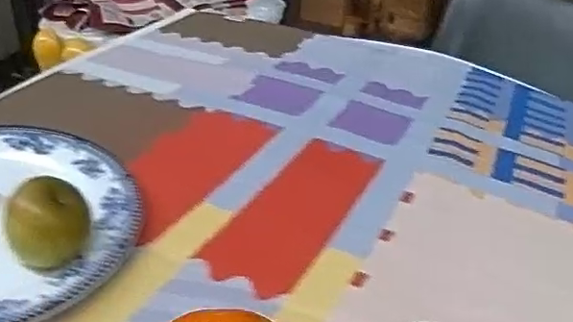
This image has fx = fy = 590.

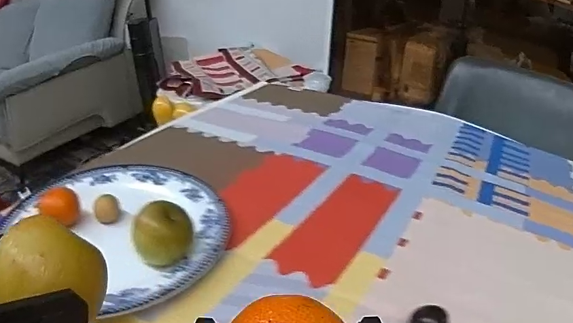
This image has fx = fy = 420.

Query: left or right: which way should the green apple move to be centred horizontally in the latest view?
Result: Right
